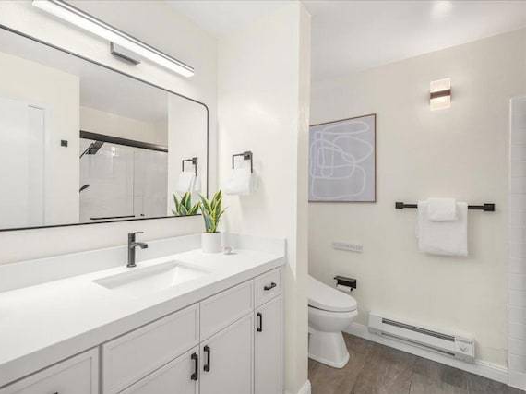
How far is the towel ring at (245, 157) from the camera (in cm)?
180.1
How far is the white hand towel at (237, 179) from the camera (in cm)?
173.4
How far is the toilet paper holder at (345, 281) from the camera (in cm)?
249.4
